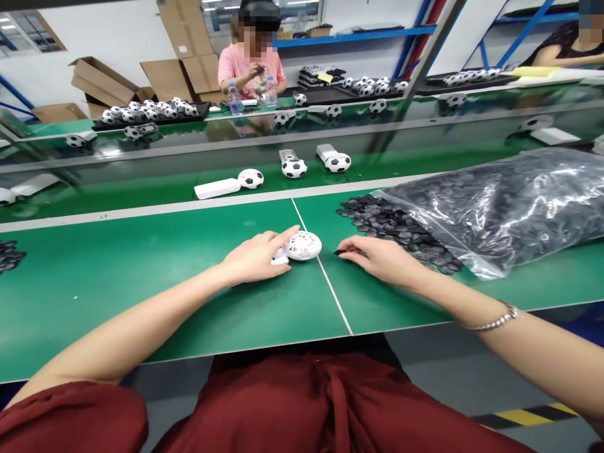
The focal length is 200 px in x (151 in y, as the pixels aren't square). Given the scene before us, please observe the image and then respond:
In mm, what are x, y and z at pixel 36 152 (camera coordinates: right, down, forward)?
(-1326, -499, 742)

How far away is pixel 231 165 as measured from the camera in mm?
1892

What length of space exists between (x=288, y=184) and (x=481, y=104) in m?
2.69

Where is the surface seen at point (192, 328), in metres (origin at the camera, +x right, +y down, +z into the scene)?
(-0.152, 0.188, 0.254)

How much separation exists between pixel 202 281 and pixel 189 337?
0.12 m

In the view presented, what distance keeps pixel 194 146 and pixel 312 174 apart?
159.3 centimetres

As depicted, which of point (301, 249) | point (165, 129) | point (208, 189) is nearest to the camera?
point (301, 249)

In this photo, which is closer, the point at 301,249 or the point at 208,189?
the point at 301,249

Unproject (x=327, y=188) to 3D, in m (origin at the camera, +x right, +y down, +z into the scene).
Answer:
(0.058, -0.123, 0.492)

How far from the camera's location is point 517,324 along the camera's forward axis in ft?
0.79

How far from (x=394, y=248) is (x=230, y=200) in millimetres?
357

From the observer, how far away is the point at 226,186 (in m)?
0.46

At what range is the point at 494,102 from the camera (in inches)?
80.46

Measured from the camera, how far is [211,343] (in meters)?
0.25

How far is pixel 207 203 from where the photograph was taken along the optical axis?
44.4 cm

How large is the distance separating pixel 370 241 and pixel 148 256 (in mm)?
392

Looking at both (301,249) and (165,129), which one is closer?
(301,249)

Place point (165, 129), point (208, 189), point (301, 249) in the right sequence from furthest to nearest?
1. point (165, 129)
2. point (208, 189)
3. point (301, 249)

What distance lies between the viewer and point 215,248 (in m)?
0.36

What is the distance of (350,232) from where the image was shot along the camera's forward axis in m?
0.41

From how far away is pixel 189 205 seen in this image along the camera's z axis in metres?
0.44

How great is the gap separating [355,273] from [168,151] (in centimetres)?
196.1
